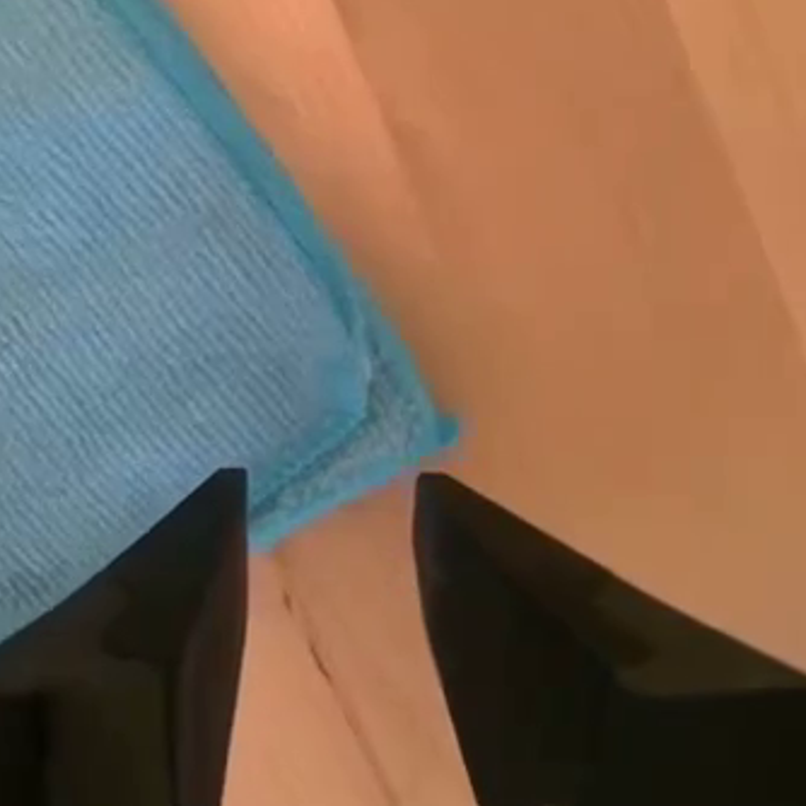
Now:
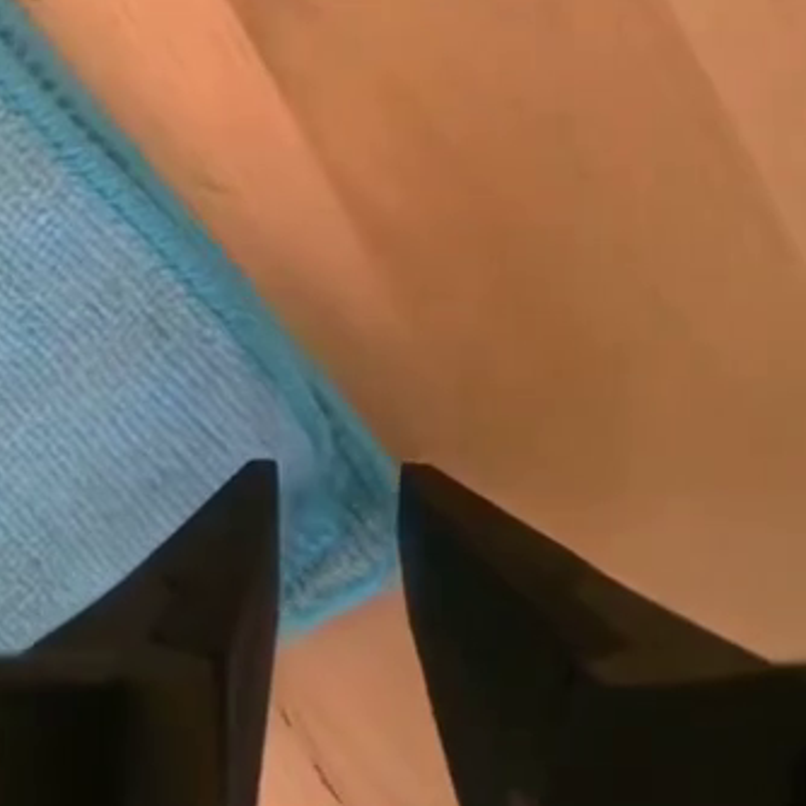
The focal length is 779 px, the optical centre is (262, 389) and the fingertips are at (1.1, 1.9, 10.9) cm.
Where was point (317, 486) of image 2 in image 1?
[348, 371]
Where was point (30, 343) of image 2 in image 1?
[90, 225]
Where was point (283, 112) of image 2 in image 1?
[346, 36]
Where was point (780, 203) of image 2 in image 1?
[734, 156]
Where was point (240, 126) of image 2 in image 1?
[302, 47]
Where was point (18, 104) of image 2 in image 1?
out of view
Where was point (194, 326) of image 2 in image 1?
[252, 221]
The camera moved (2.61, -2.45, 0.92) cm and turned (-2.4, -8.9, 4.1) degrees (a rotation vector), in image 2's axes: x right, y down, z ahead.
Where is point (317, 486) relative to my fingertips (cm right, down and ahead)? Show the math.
In image 1: (348, 371)
Lens distortion: small
With the camera's turn undone = (348, 371) rotated by (2.4, 8.9, -4.1) degrees = (471, 327)
Disparity in y = 327 - 486 = -159 px
Pixels from centre = 327 - 389 = -62 px
Depth = (focal length * move down - pixels from centre * move ahead) / disparity = (779 * (-2.45) - (-62) * 0.92) / (-159) = (-1908.55 - (-57.04)) / (-159) = -1851.51 / (-159) = 11.6 cm
Right of the camera = (x - centre x) * depth / focal length = (317 - 262) * 11.6 / 779 = 0.8 cm
Down from the camera = (y - centre y) * depth / focal length = (486 - 389) * 11.6 / 779 = 1.4 cm
Offset = (right, down, depth) - fingertips = (0.8, 1.4, 11.6) - (1.1, 1.9, 10.9) = (-0.3, -0.5, 0.7) cm
Between the fingers? maybe
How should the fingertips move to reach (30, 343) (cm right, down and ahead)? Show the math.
In image 1: (90, 225)
Lens distortion: small
With the camera's turn undone = (90, 225) rotated by (2.4, 8.9, -4.1) degrees = (200, 203)
Disparity in x = 200 - 30 = 170 px
Pixels from centre = 200 - 262 = -62 px
Depth = (focal length * move right - pixels from centre * move ahead) / disparity = (779 * 2.61 - (-62) * 0.92) / 170 = (2033.19 - (-57.04)) / 170 = 2090.23 / 170 = 12.3 cm
Right of the camera = (x - centre x) * depth / focal length = (30 - 262) * 12.3 / 779 = -3.7 cm
Down from the camera = (y - centre y) * depth / focal length = (343 - 389) * 12.3 / 779 = -0.7 cm
Offset = (right, down, depth) - fingertips = (-3.7, -0.7, 12.3) - (1.1, 1.9, 10.9) = (-4.8, -2.6, 1.4) cm
Between the fingers? no
